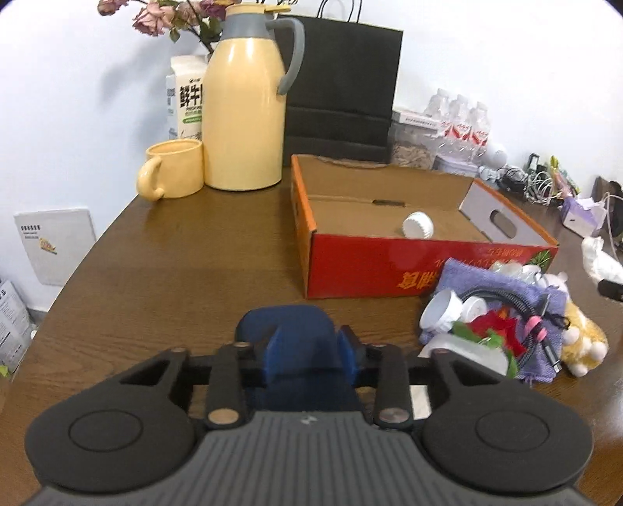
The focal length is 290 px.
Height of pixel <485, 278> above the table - 5 centimeters.
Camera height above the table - 19 centimeters.
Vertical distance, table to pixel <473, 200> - 3 centimeters.
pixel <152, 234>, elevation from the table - 0 centimeters.
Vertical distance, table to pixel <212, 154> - 6 centimeters.
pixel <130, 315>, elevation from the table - 0 centimeters.
